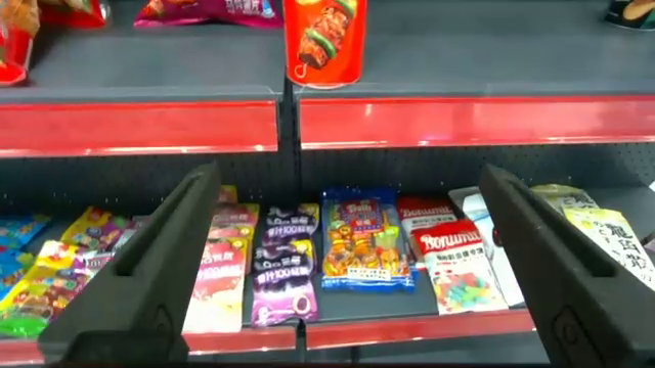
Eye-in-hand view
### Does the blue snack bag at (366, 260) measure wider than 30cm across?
no

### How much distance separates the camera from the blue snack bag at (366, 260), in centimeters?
Its depth is about 59.7cm.

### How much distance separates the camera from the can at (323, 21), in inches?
About 9.4in from the camera.

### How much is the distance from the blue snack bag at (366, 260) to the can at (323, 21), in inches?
Approximately 17.3in.

